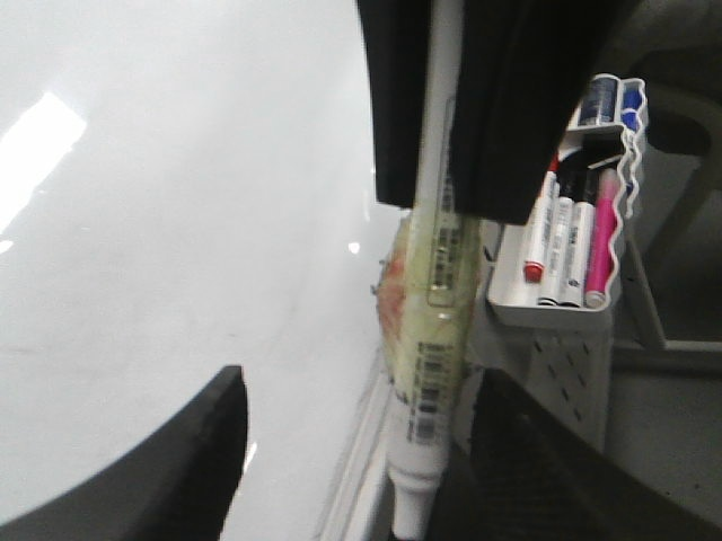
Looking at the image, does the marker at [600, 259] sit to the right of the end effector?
Yes

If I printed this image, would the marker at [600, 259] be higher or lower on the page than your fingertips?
Higher

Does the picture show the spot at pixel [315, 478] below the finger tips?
Yes

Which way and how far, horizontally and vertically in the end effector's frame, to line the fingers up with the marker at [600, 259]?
18.1 cm right, 8.1 cm down

